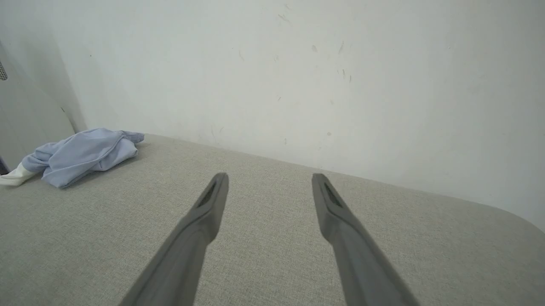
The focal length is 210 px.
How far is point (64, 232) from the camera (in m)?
0.283
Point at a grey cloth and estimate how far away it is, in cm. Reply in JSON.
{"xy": [97, 148], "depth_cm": 40.8}
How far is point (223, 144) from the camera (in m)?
0.744
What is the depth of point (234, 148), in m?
0.735
